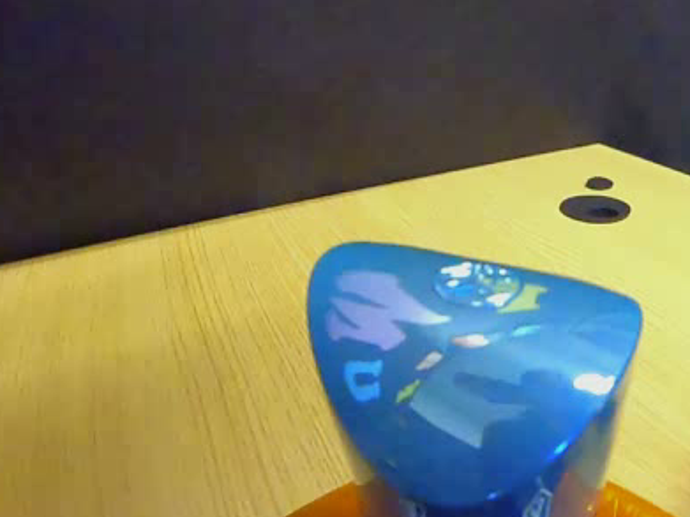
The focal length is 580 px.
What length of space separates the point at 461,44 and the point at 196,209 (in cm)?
25.4

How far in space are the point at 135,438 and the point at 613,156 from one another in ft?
1.68

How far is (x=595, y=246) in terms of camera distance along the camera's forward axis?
1.161 feet

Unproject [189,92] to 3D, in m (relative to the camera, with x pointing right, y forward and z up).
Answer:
(-0.111, 0.366, 0.123)

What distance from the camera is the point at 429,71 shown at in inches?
16.89

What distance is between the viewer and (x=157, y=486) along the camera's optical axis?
20.4 centimetres

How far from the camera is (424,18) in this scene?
395mm

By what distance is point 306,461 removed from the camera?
0.696 feet

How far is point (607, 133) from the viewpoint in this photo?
0.56 metres

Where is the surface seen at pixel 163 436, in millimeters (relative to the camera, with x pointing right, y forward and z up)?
(-84, 232, -87)

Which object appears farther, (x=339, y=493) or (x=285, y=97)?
(x=285, y=97)

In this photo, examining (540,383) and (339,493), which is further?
(339,493)

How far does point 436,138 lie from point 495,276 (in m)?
0.42

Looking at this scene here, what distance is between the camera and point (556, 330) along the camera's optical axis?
0.07 metres

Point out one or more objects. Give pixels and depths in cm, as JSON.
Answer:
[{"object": "blue bottle", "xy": [470, 417], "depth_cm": 6.4}]

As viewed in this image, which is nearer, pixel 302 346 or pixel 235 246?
pixel 302 346

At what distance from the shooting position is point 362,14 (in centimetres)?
37.6

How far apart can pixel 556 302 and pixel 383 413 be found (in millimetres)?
29
